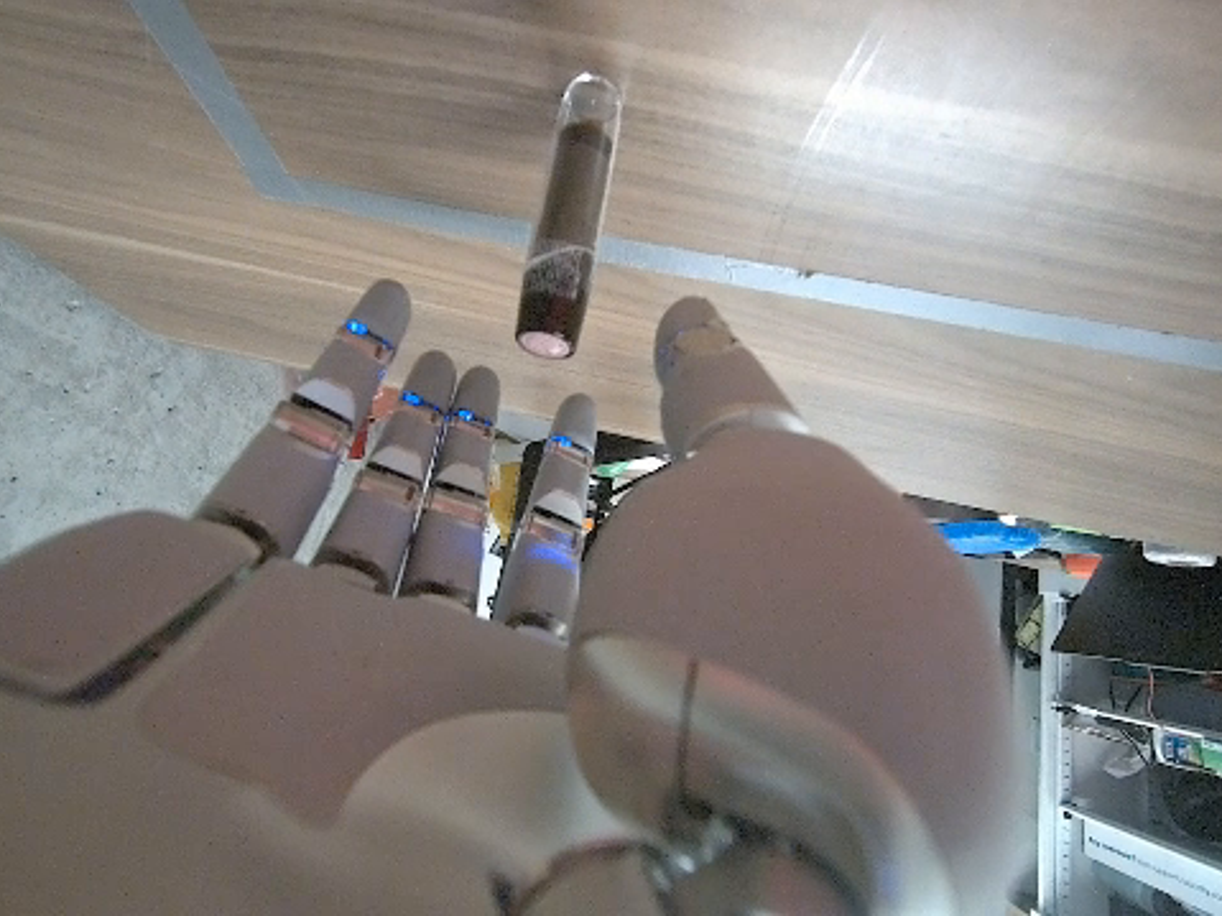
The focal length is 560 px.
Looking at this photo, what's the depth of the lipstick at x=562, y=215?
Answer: ~154 millimetres.
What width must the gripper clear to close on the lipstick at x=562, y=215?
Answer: ~17 millimetres.
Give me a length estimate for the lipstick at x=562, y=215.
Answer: ~80 millimetres.
